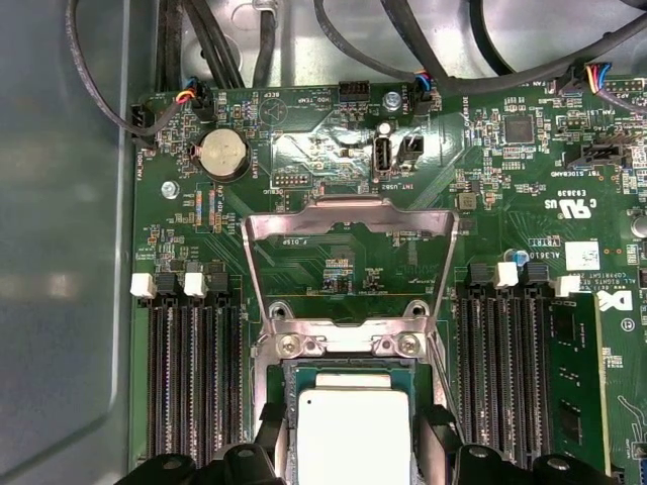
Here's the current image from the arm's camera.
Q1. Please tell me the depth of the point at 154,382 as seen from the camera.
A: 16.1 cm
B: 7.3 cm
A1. A: 16.1 cm

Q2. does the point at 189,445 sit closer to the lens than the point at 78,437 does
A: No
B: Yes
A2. A: No

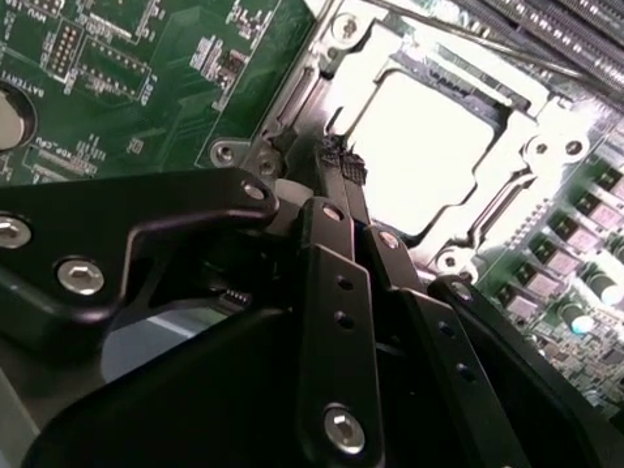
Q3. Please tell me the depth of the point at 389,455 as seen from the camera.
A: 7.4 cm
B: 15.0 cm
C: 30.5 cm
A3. A: 7.4 cm

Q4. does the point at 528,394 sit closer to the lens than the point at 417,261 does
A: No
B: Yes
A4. B: Yes

